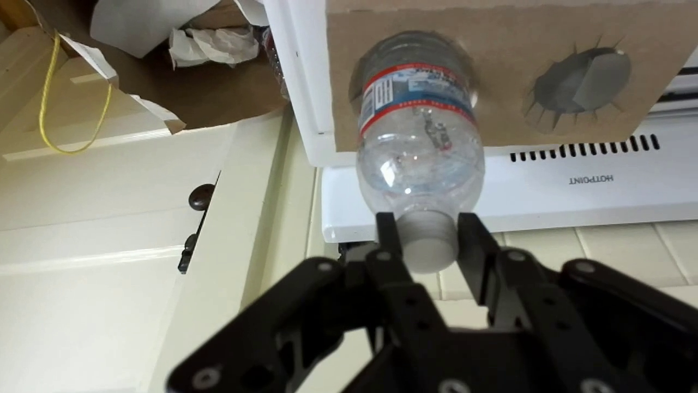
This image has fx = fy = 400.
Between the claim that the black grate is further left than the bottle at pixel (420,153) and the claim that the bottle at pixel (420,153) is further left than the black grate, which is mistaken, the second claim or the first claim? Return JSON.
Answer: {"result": "the first claim"}
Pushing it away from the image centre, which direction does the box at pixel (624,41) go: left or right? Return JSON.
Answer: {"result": "right"}
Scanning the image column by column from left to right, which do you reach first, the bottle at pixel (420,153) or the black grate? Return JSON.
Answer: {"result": "the bottle"}
